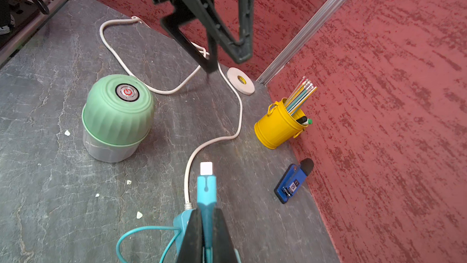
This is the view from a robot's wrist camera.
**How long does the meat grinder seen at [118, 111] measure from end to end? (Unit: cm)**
12.5 centimeters

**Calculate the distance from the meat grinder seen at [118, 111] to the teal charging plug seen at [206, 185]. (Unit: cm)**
16.5 centimeters

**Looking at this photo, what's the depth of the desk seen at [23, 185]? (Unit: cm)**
21.8 centimeters

